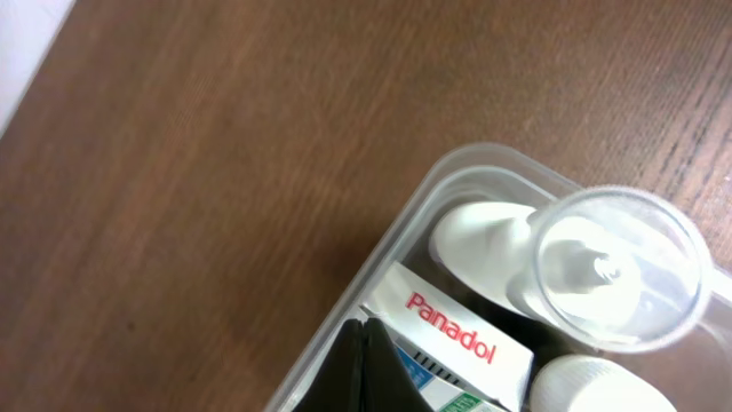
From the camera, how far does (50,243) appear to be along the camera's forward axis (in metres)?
0.253

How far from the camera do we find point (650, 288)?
0.220 ft

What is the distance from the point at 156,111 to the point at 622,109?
289 mm

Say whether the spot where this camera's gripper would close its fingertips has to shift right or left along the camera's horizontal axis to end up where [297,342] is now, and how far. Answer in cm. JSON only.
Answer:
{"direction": "left", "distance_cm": 4.0}

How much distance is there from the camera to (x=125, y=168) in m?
0.250

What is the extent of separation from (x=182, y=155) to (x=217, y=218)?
0.164 ft

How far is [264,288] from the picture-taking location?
8.88 inches

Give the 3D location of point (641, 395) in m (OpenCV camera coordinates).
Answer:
(0.066, 0.046, 0.089)

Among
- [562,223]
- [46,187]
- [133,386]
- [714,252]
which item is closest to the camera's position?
[562,223]

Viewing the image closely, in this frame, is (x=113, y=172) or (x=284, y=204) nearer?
(x=284, y=204)

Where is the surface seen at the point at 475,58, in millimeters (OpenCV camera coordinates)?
(64, -88, 219)

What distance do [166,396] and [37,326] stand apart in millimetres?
107

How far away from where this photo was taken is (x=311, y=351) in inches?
8.49

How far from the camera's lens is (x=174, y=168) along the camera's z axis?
244mm

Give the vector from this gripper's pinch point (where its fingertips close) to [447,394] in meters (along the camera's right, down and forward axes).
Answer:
(0.023, 0.018, 0.006)

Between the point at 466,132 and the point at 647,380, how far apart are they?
0.161 m

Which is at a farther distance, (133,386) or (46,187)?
(46,187)

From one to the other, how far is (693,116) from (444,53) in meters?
0.138

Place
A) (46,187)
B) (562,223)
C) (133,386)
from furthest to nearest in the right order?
(46,187) → (133,386) → (562,223)

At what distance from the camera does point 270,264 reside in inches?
8.92

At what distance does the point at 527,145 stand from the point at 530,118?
16 mm

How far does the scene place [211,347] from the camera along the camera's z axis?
0.227 meters

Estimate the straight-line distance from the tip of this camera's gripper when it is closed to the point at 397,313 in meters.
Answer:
0.017

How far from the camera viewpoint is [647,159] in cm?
19.9

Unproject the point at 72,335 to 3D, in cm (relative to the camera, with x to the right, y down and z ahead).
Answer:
(-19.6, 8.5, 24.4)

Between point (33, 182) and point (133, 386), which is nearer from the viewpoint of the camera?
point (133, 386)

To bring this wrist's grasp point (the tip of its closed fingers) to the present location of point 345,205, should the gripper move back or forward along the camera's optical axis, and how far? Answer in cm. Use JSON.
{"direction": "forward", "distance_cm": 12.8}
